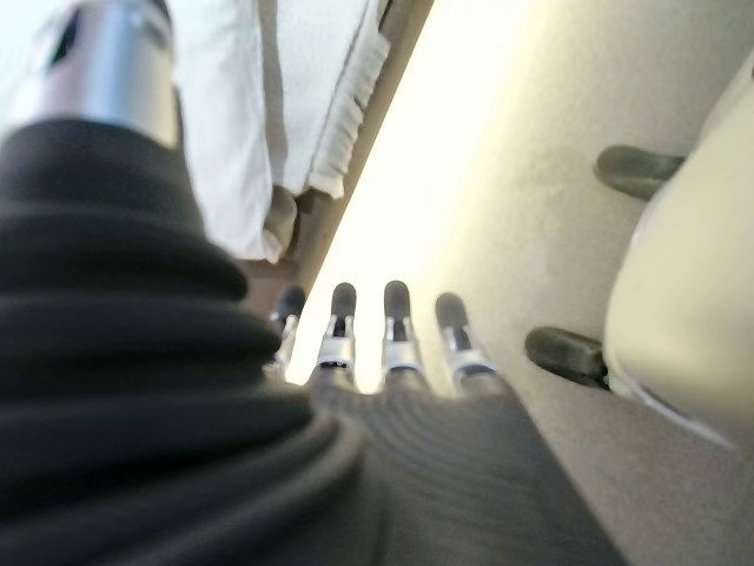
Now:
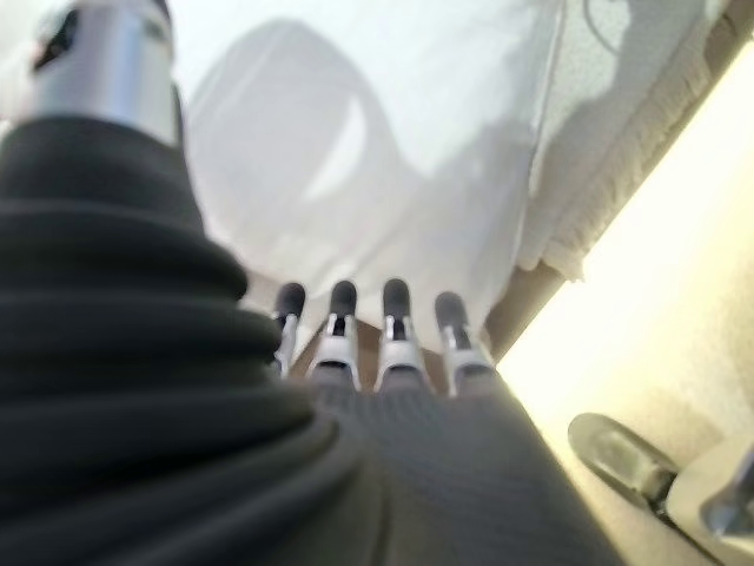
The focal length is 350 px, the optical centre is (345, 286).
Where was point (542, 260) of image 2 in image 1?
[311, 187]
